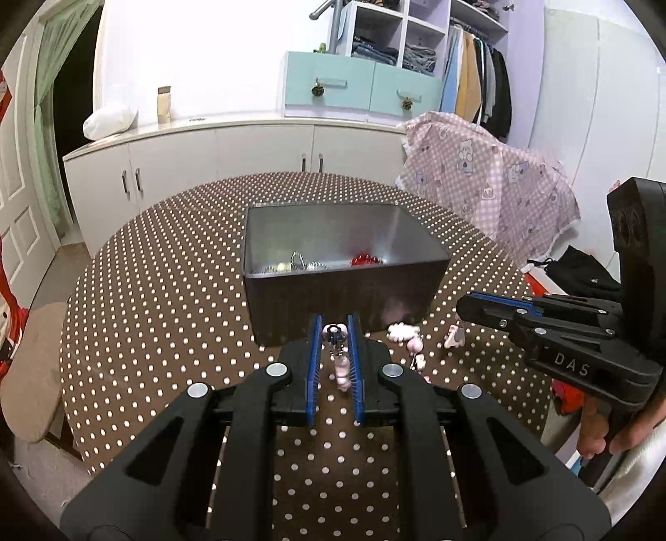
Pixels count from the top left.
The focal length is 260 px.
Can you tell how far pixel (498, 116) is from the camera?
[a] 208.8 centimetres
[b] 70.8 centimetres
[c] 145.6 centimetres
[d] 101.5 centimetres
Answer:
[d]
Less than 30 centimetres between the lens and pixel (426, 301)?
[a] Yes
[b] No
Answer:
[a]
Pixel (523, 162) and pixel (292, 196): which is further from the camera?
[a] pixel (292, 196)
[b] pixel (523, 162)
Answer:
[b]
